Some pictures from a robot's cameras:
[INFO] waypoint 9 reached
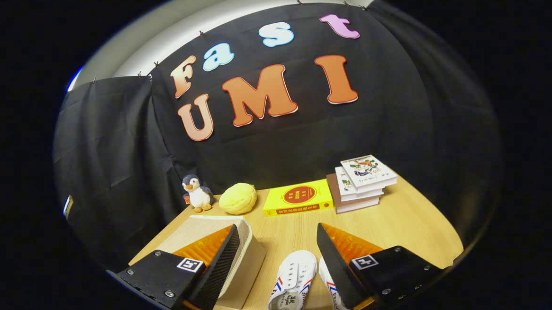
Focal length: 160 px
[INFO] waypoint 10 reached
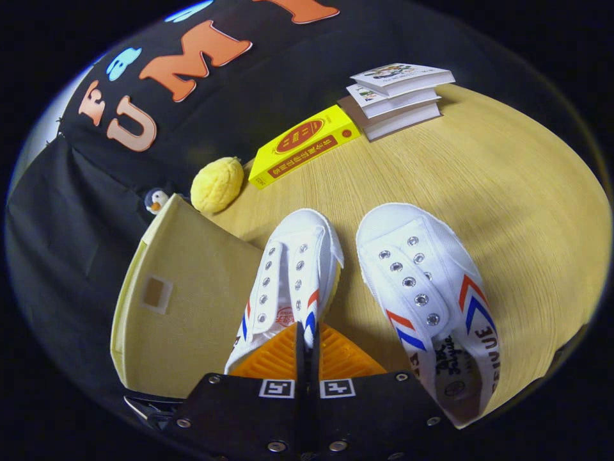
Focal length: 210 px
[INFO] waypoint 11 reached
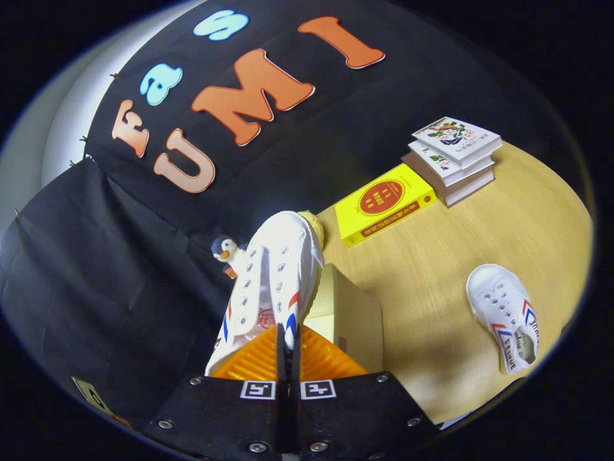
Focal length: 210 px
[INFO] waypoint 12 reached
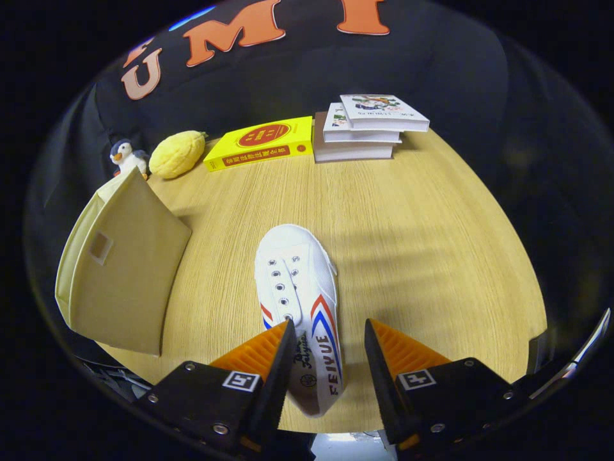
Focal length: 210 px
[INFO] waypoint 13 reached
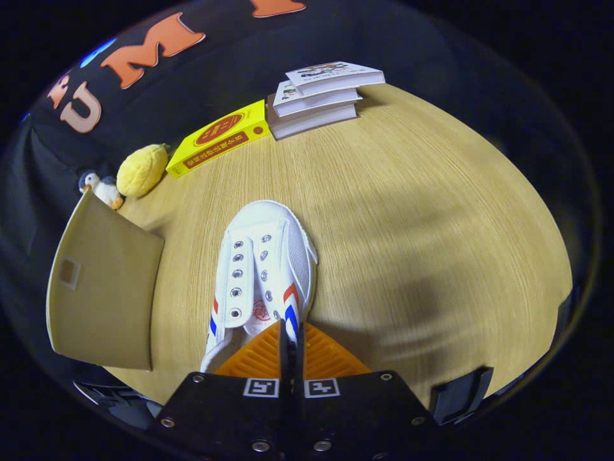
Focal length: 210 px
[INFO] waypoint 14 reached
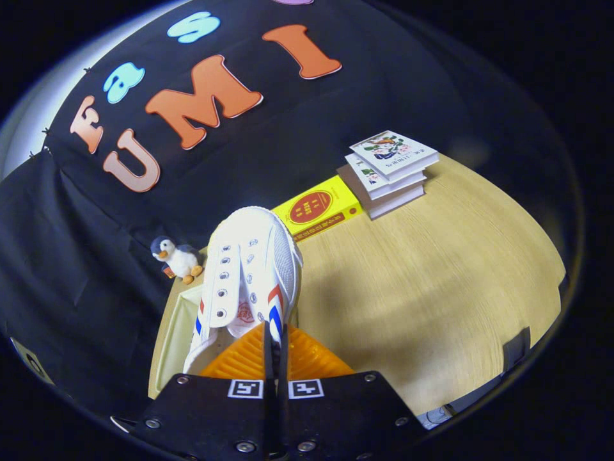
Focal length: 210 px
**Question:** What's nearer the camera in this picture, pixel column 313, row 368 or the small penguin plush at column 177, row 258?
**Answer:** pixel column 313, row 368

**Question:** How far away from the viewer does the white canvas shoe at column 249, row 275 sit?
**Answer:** approximately 15.4 cm

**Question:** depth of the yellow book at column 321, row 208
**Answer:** approximately 55.5 cm

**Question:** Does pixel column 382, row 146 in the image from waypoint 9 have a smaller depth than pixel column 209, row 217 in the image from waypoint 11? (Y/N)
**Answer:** Y

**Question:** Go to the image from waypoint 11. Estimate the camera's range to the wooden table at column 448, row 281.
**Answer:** approximately 29.4 cm

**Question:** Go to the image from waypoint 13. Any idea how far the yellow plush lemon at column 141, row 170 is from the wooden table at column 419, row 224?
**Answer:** approximately 58.6 cm

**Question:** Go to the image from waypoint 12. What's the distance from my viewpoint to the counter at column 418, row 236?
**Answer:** approximately 25.5 cm

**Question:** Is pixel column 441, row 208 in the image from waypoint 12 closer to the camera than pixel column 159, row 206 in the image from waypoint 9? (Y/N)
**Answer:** Y

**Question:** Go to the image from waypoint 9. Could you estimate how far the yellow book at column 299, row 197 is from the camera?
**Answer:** approximately 56.5 cm

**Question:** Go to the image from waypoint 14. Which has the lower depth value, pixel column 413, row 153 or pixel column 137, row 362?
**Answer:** pixel column 413, row 153

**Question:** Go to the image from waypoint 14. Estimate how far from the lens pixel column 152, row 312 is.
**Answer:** approximately 86.5 cm

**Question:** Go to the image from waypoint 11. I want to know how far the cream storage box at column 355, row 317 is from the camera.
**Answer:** approximately 25.0 cm

